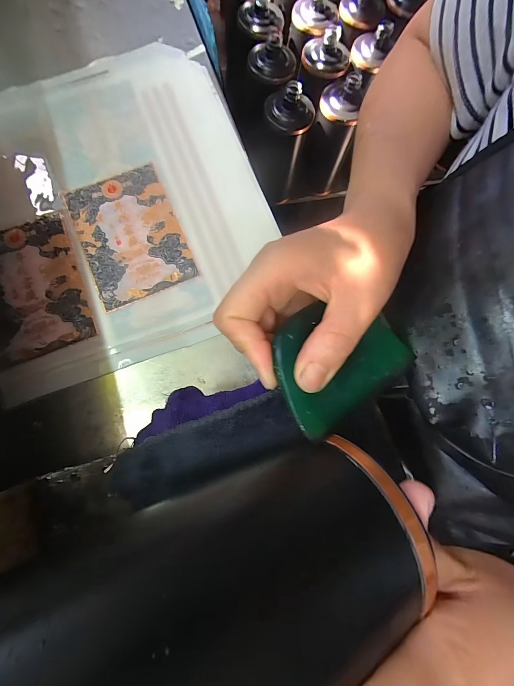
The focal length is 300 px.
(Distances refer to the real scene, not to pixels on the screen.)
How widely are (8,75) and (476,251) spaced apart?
1.748 ft

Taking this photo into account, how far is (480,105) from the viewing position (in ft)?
0.706

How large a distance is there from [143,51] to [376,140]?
306 mm

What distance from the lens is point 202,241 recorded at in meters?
0.299

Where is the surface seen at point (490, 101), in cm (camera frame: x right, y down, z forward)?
(14.9, -15.5, 20.7)

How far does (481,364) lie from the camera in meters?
0.175

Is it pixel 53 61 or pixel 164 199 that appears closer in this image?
pixel 164 199

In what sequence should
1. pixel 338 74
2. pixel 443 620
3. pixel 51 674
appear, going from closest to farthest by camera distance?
1. pixel 51 674
2. pixel 443 620
3. pixel 338 74

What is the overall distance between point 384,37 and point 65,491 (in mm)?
804

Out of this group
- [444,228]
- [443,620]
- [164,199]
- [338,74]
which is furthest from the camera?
[338,74]

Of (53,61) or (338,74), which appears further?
(338,74)

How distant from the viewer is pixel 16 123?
1.012ft

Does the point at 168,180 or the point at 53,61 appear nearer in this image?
the point at 168,180

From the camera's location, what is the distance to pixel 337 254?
15.1cm

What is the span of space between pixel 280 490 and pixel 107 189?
1.060 feet

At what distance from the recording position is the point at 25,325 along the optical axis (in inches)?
10.57

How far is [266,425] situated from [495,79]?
25.2 centimetres

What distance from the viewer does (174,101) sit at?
328 mm

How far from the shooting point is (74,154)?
310 millimetres

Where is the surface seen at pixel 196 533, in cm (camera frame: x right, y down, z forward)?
(-2.3, 7.1, 11.1)

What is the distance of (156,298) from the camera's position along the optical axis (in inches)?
11.23

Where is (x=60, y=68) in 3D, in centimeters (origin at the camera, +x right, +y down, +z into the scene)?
(-24.2, -33.4, 36.4)

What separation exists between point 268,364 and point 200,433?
0.055 m
